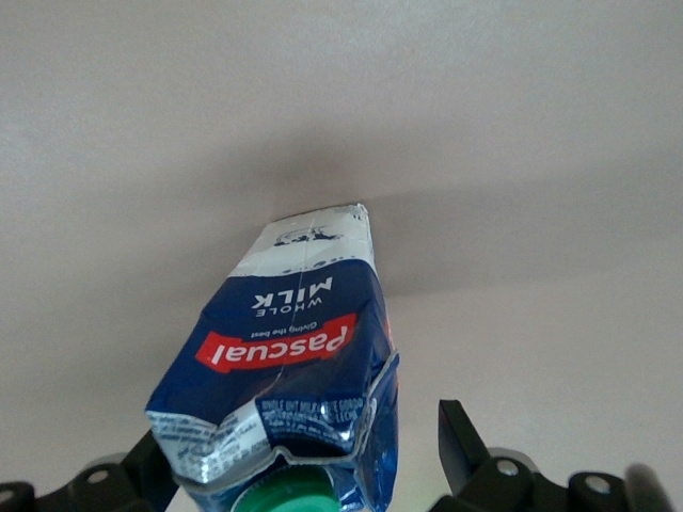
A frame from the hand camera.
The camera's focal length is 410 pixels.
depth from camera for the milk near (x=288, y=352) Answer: ~13.4 cm
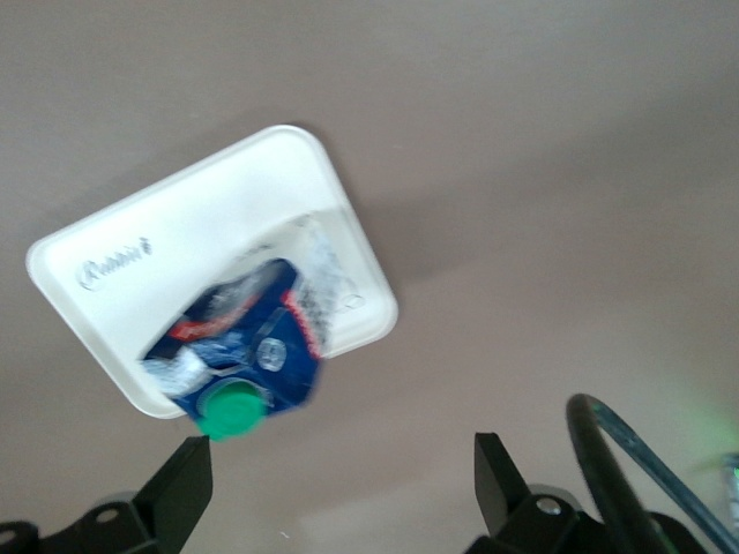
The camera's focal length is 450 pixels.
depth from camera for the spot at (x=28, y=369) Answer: ~46.4 cm
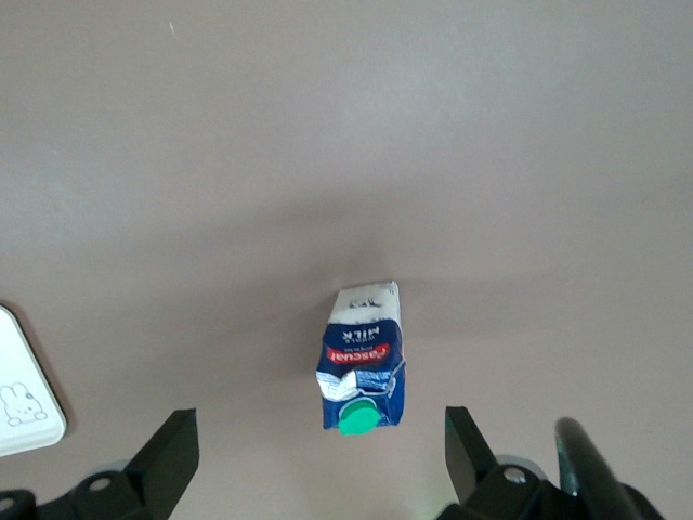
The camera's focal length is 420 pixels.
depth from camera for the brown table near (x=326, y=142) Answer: ~48.3 cm
